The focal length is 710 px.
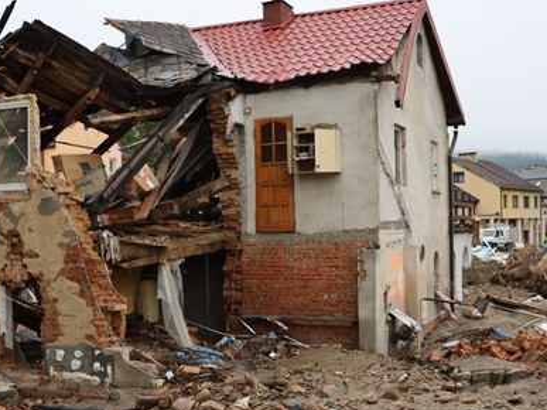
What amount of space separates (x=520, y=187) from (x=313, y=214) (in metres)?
49.9

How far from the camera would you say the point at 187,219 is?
14907 millimetres

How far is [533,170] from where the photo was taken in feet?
251

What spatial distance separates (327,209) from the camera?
44.8ft

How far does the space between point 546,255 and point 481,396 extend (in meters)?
19.3

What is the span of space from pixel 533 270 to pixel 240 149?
16.7m

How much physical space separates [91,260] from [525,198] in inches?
2213

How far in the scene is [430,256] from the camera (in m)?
17.2

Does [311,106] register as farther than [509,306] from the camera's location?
No

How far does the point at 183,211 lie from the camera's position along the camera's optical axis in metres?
14.0

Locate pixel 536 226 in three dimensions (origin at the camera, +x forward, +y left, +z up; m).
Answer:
(63.75, -23.03, -1.94)

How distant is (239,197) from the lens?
14273mm

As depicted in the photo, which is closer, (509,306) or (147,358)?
(147,358)

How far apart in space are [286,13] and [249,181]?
427 centimetres

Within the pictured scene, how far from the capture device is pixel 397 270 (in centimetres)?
1446

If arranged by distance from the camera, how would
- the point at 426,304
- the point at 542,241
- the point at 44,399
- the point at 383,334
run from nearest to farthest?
1. the point at 44,399
2. the point at 383,334
3. the point at 426,304
4. the point at 542,241

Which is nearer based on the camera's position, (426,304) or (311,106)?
(311,106)

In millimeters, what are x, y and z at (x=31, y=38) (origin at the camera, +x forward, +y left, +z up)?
(10908, 3722, 2558)

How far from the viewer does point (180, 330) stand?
12.5m

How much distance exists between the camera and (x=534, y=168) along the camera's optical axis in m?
78.0

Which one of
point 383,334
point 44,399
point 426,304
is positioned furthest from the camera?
point 426,304

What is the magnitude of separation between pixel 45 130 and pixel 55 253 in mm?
3472

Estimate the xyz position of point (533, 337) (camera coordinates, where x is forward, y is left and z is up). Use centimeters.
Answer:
(1361, -488, -249)
